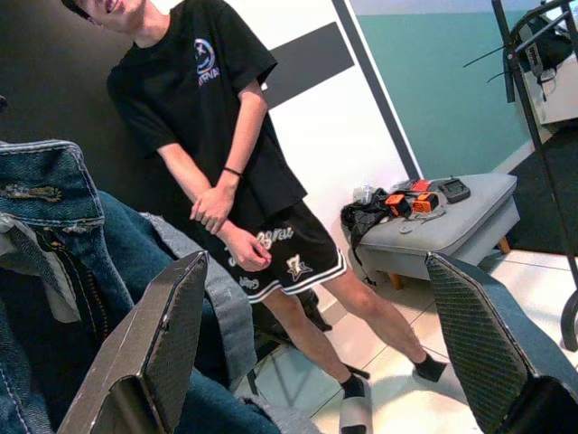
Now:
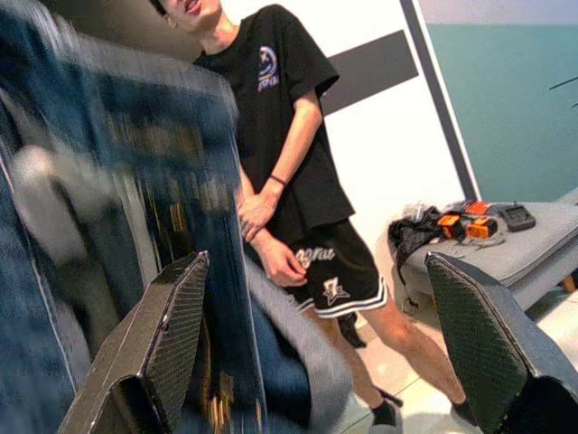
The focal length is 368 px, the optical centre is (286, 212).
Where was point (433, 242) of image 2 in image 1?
[383, 221]
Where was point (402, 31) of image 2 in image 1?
[334, 23]
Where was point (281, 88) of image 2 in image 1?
[222, 80]
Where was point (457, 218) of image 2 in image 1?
[402, 196]
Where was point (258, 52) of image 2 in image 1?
[194, 45]
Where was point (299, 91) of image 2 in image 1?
[241, 82]
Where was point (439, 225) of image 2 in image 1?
[387, 205]
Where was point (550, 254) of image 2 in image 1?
[485, 219]
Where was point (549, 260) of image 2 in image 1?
[485, 225]
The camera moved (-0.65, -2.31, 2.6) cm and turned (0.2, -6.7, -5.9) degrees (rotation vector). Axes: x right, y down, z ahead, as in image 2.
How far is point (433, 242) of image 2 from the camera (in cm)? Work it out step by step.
Match in image 1: (383, 221)
Lens distortion: small
Without the rotation = (383, 221) rotated by (-0.2, 6.7, 5.9) degrees = (429, 235)
Disparity in y = 235 - 242 = -7 px, too small to triangulate
Estimated depth ≈ 135.7 cm
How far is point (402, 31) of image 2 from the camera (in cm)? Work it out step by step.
Match in image 1: (334, 23)
Lens distortion: small
Without the rotation = (334, 23) rotated by (-0.2, 6.7, 5.9) degrees = (398, 28)
Disparity in x = 398 - 402 = -4 px, too small to triangulate
Estimated depth ≈ 145.9 cm
